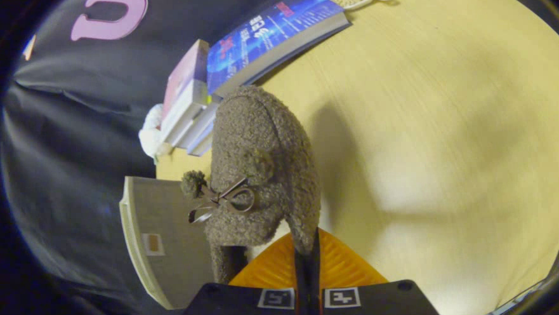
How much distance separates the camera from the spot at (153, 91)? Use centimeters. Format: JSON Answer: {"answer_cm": 73.1}
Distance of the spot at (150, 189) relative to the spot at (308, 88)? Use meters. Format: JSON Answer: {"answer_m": 0.314}
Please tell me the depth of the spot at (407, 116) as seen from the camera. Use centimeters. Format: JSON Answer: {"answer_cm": 18.7}
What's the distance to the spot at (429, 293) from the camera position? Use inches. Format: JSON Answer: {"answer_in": 5.1}
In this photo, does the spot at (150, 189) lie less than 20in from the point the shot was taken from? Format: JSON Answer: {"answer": true}
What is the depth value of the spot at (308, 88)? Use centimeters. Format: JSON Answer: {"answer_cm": 28.0}
